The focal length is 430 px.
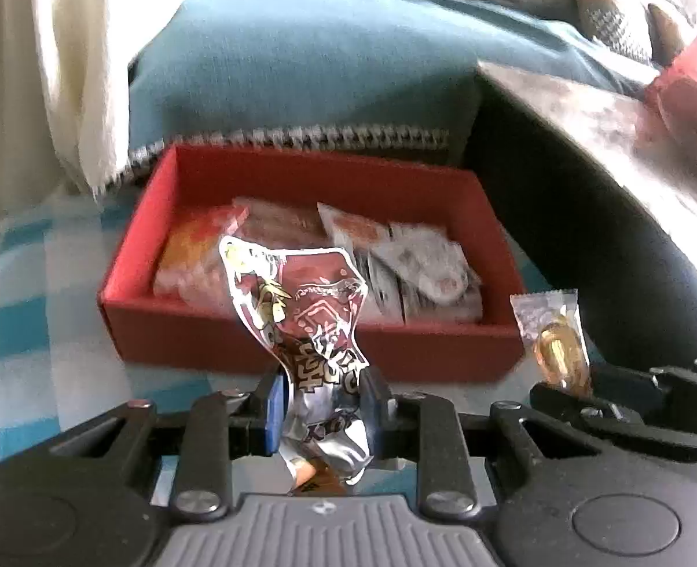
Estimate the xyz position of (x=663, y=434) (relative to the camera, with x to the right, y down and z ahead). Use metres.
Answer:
(0.112, 0.053, 0.115)

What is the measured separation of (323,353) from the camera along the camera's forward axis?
0.15 metres

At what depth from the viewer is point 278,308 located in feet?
0.51

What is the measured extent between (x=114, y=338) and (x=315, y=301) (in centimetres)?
16.4

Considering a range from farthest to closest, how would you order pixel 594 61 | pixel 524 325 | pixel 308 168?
pixel 594 61, pixel 308 168, pixel 524 325

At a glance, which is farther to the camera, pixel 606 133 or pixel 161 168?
pixel 606 133

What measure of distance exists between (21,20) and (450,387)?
0.43 m

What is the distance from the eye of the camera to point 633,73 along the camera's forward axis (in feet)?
2.37

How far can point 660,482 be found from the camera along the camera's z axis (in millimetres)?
57

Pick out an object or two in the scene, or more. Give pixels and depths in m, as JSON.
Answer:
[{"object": "teal-covered sofa", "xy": [320, 45], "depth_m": 0.358}, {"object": "white throw", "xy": [2, 45], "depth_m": 0.215}, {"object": "red box", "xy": [204, 342], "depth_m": 0.251}]

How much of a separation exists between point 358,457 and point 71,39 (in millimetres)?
338

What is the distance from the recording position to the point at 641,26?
997 mm

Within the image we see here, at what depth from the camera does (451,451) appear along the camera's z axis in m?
0.08

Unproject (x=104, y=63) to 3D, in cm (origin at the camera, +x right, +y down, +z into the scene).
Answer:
(-17.9, -16.3, 25.1)

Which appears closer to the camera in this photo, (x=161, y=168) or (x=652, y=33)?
(x=161, y=168)

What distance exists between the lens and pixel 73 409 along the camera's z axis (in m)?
0.24

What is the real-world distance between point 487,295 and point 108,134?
32.5 cm

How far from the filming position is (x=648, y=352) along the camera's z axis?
1.000ft
